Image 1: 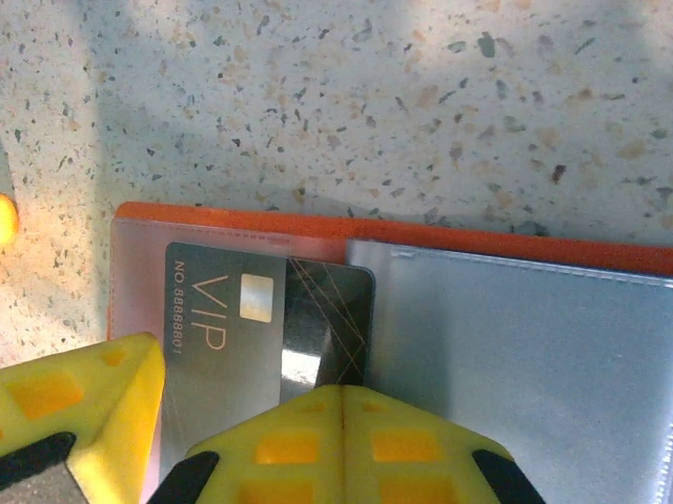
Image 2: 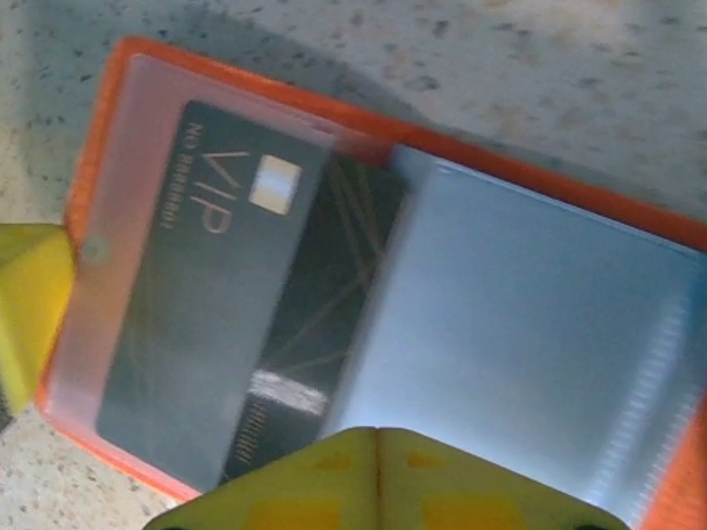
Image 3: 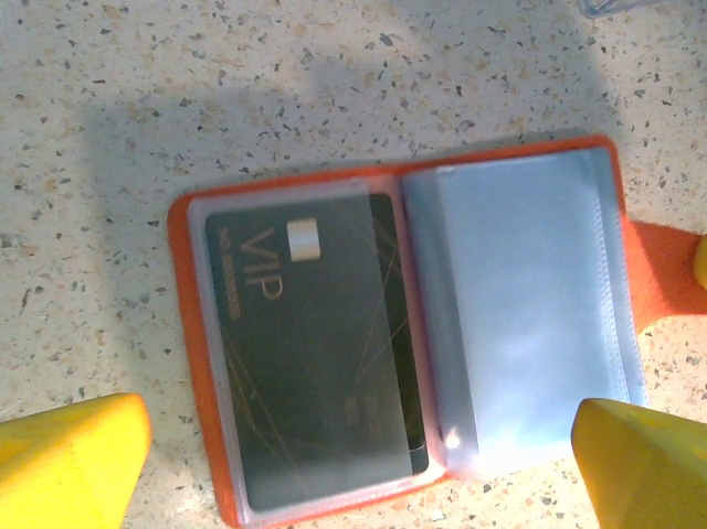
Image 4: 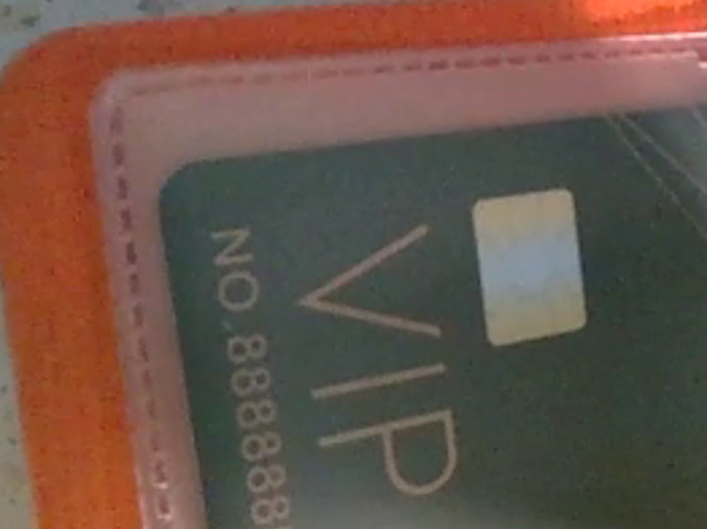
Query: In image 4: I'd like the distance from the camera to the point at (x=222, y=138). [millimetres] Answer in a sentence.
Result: I'd estimate 75 millimetres.
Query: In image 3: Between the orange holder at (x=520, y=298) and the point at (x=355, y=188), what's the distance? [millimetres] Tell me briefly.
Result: roughly 62 millimetres
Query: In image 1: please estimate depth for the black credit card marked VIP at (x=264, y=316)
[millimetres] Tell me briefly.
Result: Somewhere near 98 millimetres.
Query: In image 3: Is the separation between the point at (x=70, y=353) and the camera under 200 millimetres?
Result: Yep
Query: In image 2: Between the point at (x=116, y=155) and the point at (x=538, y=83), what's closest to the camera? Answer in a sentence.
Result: That's the point at (x=538, y=83).
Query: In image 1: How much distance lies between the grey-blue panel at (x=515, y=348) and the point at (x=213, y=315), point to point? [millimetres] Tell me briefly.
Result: 70 millimetres
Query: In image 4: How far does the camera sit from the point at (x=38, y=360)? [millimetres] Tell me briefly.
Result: Close to 81 millimetres.
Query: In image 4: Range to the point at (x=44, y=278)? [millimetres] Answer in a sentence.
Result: I'd say 79 millimetres.
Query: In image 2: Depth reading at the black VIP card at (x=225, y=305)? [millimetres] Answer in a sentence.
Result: That's 142 millimetres.
